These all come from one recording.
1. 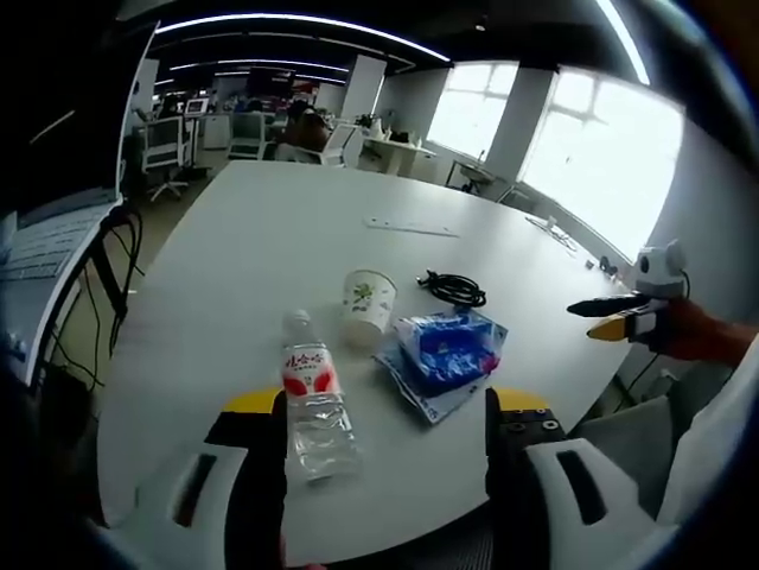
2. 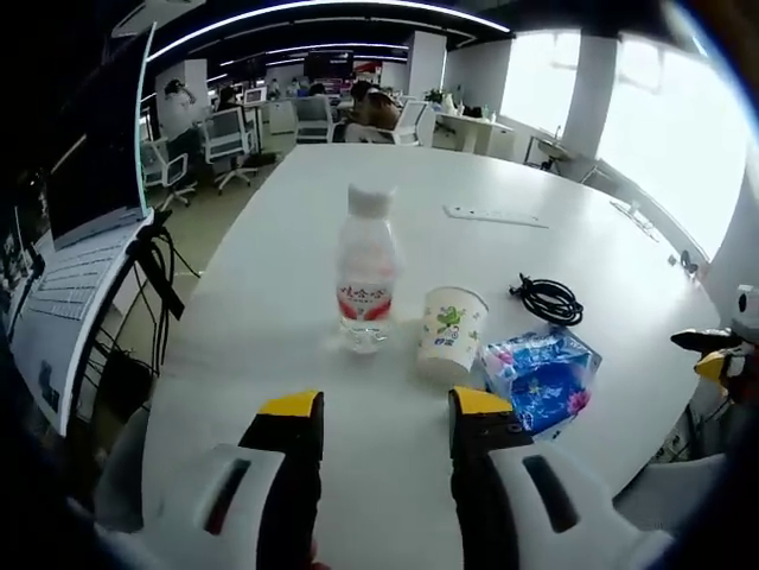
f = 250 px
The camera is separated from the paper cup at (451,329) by 0.226 meters.
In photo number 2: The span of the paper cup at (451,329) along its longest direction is 0.095 meters.
